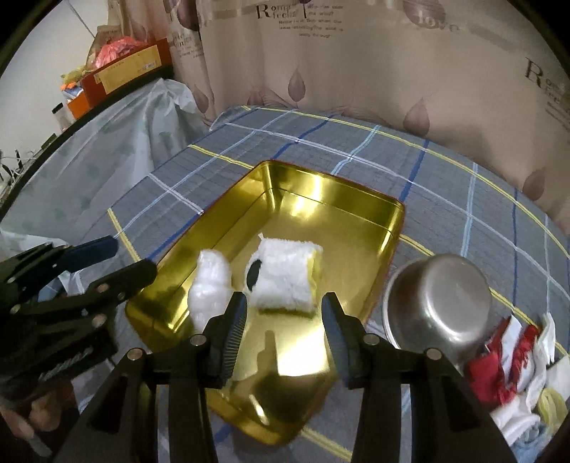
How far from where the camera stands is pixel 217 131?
1.453 feet

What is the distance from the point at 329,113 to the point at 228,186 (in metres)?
0.30

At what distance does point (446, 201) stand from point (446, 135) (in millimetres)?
154

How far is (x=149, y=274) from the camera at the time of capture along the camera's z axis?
126 mm

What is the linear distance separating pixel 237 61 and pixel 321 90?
0.764ft

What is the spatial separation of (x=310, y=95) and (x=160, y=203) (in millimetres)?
397

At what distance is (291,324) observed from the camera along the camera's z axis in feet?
0.61

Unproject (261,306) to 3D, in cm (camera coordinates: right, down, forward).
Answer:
(-1.9, 5.6, 18.4)

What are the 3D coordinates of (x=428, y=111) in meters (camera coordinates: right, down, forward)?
(0.259, -0.235, 0.277)

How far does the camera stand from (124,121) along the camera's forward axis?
1.742 feet

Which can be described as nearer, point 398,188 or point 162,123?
point 398,188

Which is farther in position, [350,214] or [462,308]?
[350,214]

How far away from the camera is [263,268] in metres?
0.18

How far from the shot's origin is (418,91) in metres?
0.26

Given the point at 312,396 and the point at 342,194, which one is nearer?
the point at 312,396

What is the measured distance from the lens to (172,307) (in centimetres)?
20.0

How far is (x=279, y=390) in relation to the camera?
0.15 m

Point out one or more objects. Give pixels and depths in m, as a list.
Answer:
- white fluffy sock (285,278): 0.167 m
- steel bowl (438,295): 0.143 m
- gold tin tray (320,192): 0.253 m
